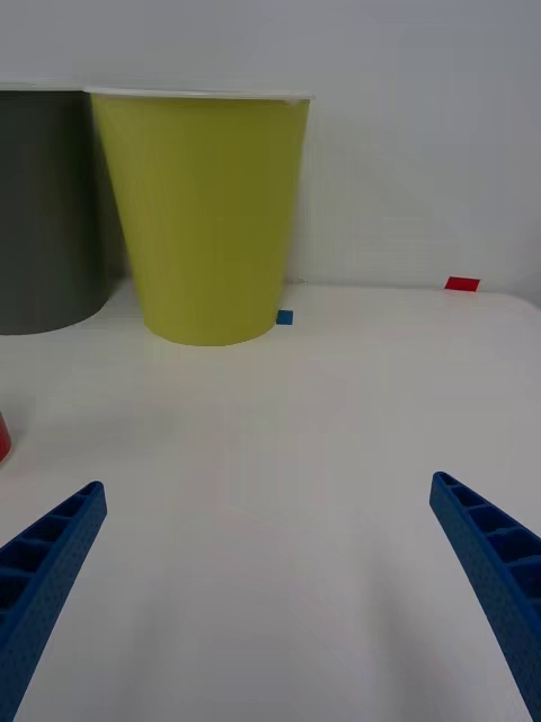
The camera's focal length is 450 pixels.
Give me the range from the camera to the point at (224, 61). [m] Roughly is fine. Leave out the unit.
0.47
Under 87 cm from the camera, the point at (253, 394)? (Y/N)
Y.
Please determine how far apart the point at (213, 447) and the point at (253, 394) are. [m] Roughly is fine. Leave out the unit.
0.07
